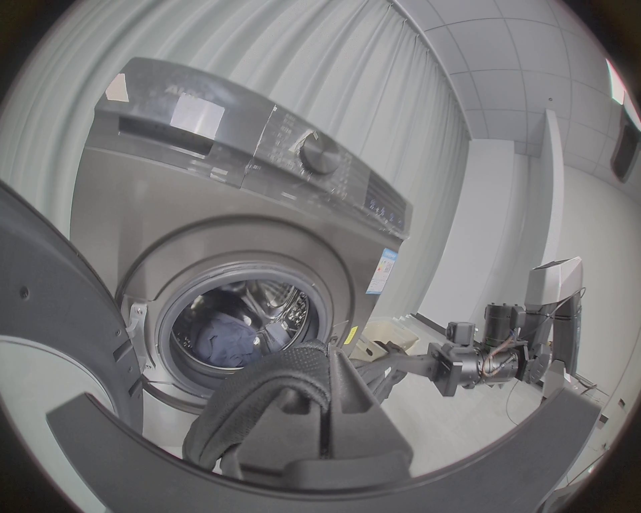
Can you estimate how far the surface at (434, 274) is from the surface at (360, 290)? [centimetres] 229.3cm
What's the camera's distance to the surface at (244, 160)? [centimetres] 17.2cm
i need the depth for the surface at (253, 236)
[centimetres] 22.4cm
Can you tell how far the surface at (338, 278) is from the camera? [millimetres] 329mm
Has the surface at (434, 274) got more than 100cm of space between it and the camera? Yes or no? yes
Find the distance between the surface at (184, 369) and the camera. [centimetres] 23.6cm
